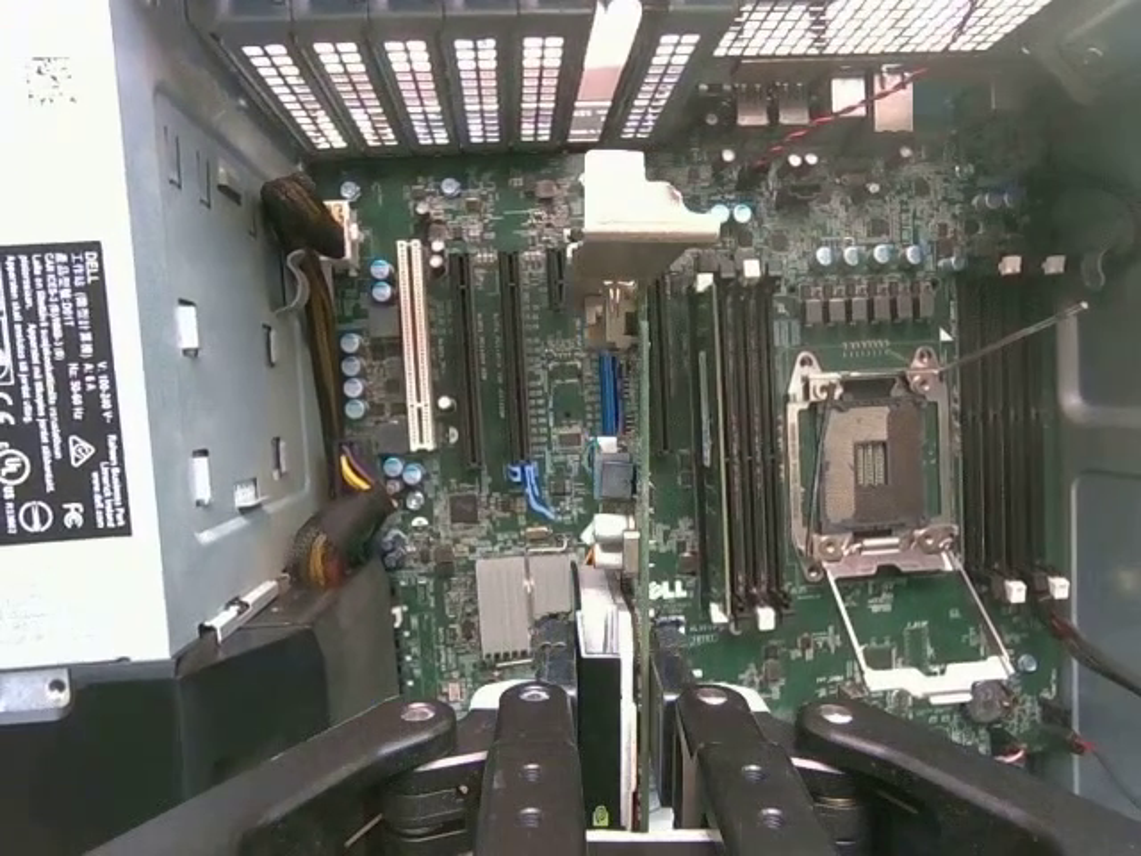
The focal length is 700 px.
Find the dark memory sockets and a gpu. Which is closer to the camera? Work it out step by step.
Dark memory sockets: at (731, 448), depth ≈ 30.7 cm
Gpu: at (607, 651), depth ≈ 13.0 cm
Compare the depths: 13.0 < 30.7
Answer: gpu
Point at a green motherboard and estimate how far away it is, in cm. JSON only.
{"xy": [557, 382], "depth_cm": 30.4}
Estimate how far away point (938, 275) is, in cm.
31.4
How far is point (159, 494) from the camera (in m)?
0.157
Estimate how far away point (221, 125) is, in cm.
20.6
